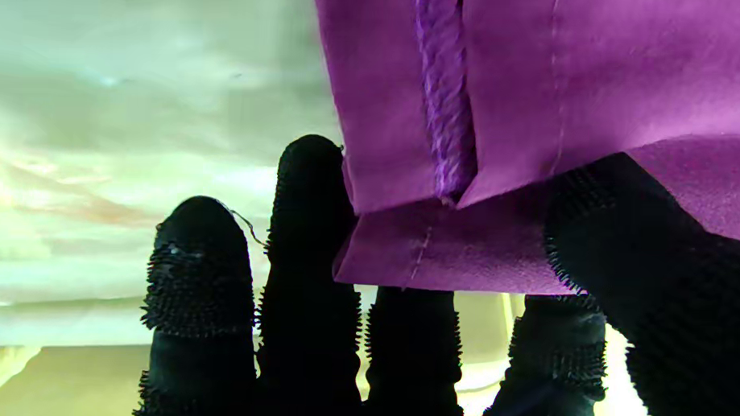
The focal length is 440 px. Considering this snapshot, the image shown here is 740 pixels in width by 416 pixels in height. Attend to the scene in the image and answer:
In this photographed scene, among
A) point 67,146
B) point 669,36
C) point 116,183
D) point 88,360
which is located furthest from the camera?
point 88,360

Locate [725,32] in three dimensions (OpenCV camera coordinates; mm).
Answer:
(59, -29, 70)

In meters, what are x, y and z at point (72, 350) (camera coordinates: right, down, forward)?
(-0.291, 0.141, 0.444)

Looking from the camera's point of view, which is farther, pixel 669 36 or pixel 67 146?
pixel 67 146

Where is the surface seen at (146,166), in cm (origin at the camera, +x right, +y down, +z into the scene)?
(-6.4, -1.1, 13.2)

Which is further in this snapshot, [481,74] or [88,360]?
[88,360]

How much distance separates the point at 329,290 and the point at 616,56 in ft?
0.23

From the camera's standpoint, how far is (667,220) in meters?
0.07

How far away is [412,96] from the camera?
76mm

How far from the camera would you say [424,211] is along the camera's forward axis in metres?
0.09

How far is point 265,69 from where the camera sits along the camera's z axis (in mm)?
88

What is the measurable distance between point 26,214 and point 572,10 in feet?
0.63

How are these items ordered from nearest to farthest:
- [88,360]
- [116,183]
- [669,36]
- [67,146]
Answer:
1. [669,36]
2. [67,146]
3. [116,183]
4. [88,360]

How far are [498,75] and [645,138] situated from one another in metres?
0.04

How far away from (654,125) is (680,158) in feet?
0.06

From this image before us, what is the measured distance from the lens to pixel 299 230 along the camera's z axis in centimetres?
9.8

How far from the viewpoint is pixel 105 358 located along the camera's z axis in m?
0.43

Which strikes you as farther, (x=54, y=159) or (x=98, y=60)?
(x=54, y=159)

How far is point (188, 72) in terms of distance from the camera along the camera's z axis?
8.9cm

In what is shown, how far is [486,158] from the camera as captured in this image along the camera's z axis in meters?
0.08

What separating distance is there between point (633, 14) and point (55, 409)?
1.696ft

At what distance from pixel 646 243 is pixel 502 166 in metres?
0.03

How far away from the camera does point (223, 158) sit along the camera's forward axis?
0.13 metres
